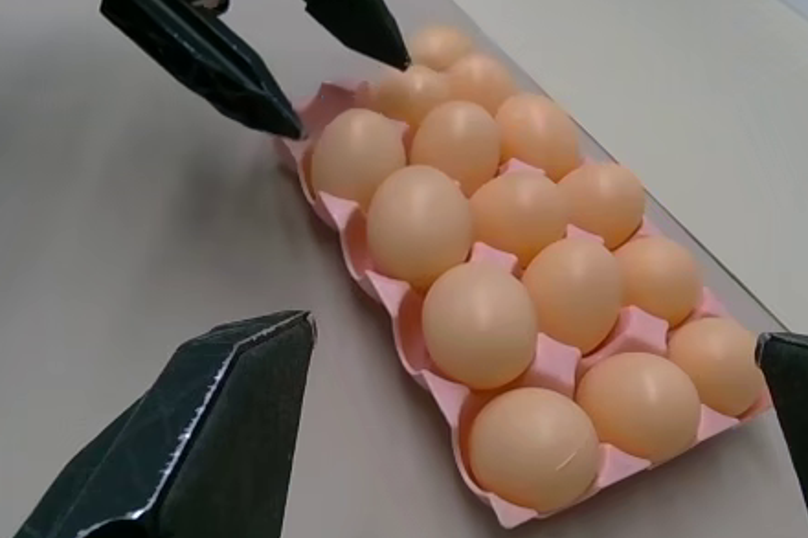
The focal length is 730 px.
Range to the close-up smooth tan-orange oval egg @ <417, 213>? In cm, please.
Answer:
26.2
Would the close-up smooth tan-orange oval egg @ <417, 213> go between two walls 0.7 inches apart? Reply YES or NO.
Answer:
NO
